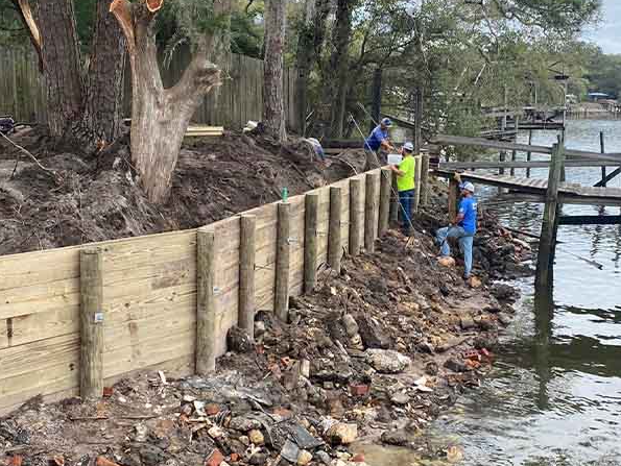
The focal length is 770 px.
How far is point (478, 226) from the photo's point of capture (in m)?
20.6

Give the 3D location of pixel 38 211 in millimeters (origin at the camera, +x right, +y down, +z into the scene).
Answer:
(-2892, -233, 8360)

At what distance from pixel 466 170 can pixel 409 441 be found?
52.7 ft

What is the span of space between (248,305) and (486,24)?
2014cm

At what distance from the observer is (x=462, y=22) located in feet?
83.1

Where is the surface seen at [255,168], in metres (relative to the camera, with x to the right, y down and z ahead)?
(-0.94, -1.10, 13.22)

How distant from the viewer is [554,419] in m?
9.70

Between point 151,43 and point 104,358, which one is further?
point 151,43

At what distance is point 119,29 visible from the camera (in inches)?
422

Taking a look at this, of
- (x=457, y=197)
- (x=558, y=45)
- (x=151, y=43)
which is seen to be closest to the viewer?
(x=151, y=43)

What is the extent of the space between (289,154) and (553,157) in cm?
581

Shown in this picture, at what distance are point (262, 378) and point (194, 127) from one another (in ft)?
26.6

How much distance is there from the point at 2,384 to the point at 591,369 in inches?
360

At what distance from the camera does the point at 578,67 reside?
4854 centimetres

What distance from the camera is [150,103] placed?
31.5 feet

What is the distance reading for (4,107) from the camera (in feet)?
57.6

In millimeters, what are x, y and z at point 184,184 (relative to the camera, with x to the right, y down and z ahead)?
(-1814, -706, 11217)

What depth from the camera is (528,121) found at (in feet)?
143

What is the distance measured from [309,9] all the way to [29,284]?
925 cm

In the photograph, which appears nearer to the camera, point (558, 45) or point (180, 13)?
point (180, 13)

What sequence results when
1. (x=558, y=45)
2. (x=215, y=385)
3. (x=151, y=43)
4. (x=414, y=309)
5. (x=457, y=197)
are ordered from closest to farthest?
(x=215, y=385) → (x=151, y=43) → (x=414, y=309) → (x=457, y=197) → (x=558, y=45)

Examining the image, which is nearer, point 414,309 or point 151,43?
point 151,43

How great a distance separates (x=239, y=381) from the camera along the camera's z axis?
8.02 meters
